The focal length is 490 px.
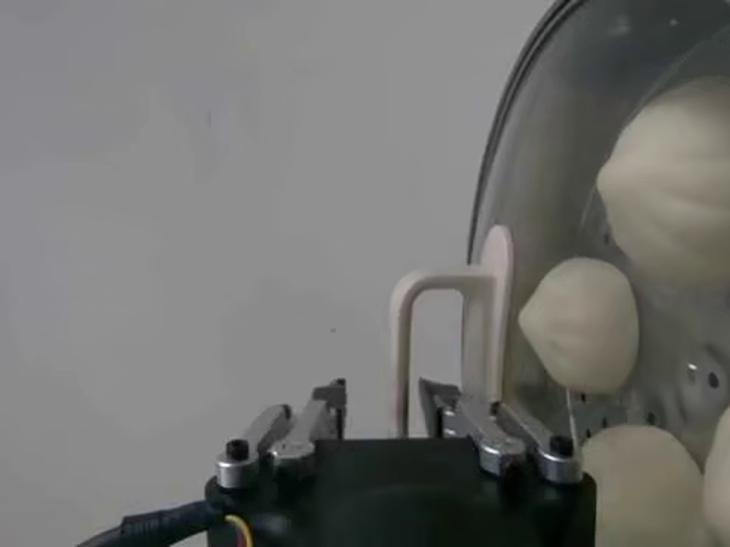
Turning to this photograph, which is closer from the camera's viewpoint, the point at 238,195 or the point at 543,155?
the point at 543,155

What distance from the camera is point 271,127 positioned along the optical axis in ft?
1.660

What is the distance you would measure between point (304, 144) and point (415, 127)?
0.117 metres

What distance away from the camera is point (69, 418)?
1.771ft

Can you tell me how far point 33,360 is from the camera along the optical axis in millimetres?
533

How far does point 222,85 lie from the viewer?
1.642 ft

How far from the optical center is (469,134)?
0.510 meters

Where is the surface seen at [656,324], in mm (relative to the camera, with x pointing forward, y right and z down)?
(236, 141, 25)

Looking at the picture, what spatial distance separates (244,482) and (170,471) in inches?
18.53

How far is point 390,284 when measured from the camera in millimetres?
530

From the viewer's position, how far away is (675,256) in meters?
0.176

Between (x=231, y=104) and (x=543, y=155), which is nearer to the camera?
(x=543, y=155)

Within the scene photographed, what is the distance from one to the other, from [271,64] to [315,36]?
0.176 ft

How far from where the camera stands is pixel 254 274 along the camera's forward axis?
20.62 inches

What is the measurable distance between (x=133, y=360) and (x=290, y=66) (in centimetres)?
35.8

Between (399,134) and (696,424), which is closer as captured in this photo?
(696,424)

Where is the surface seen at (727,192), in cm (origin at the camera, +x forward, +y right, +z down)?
(15.7, 11.6, -2.6)
